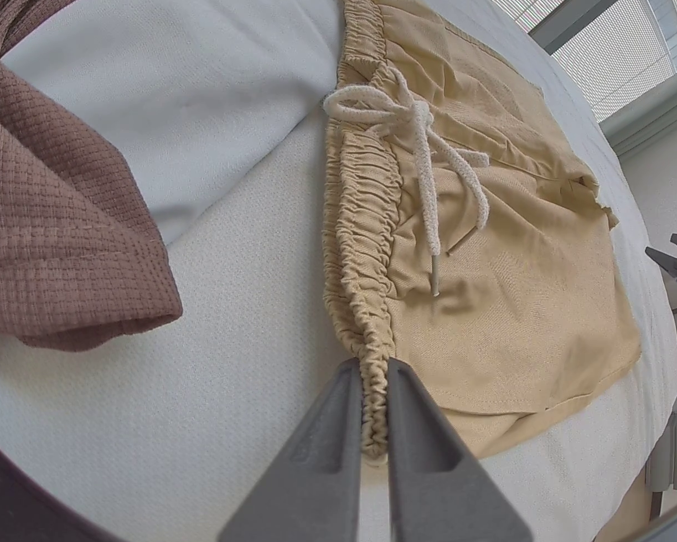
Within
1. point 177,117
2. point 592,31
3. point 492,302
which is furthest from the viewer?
point 592,31

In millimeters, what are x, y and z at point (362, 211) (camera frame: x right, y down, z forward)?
(10, -24, 112)

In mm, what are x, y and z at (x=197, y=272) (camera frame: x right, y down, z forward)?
(-53, 2, 104)

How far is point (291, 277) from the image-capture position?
12.1 centimetres

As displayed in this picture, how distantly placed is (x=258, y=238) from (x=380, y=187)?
0.055 metres

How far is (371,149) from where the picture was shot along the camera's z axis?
12.3 centimetres

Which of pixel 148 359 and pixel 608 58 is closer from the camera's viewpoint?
pixel 148 359

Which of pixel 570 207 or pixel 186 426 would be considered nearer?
pixel 186 426

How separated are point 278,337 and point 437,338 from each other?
7.1 centimetres

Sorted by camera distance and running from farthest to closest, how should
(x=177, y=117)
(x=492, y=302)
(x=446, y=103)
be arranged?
1. (x=446, y=103)
2. (x=492, y=302)
3. (x=177, y=117)

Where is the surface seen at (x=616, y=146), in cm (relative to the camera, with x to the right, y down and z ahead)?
(170.0, -68.2, 115.9)

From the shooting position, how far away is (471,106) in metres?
0.213

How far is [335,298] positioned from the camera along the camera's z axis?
10.7 cm

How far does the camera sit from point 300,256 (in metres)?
0.125

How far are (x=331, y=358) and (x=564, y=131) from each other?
59.9cm

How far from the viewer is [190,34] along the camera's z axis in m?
0.078

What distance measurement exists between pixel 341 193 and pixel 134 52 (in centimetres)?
9.5

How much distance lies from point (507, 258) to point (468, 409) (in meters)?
0.102

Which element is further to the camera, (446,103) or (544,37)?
(544,37)

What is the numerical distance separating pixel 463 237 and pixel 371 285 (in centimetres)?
6.7

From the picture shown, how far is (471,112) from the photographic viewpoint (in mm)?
206

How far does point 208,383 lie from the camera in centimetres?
9.6

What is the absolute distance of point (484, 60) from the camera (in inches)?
11.36
